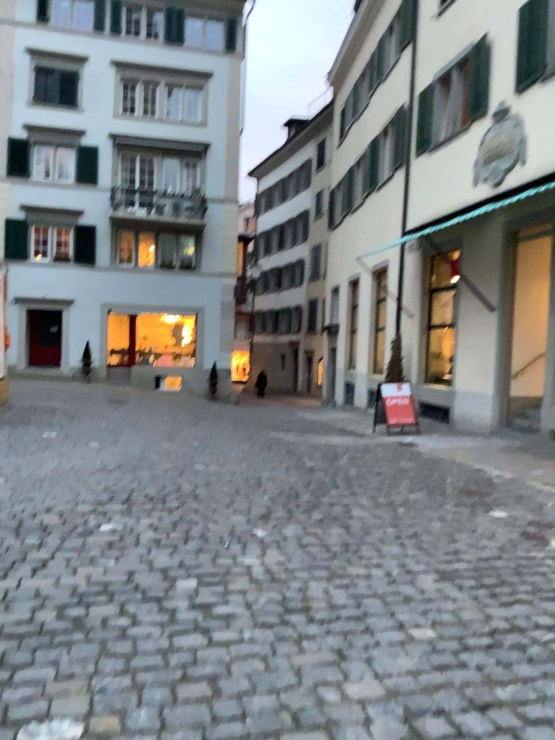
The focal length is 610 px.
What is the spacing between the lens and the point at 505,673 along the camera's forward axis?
263 cm

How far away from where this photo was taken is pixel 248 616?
10.1 ft

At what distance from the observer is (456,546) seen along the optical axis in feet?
14.9

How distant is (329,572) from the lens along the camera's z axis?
3.82 meters

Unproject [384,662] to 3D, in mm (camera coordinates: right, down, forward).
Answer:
(471, 1307, 2666)

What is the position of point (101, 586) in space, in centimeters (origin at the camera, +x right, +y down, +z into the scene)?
(-95, 123, 333)

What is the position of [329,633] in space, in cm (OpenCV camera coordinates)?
(25, 130, 293)

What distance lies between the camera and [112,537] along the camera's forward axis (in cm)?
420

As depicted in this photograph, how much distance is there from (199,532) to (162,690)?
84.3 inches

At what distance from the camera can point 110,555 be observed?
151 inches

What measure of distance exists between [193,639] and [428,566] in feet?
6.11

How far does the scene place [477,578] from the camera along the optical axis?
3.84 m

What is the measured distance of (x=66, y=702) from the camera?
2.23m

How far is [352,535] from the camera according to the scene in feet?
15.5
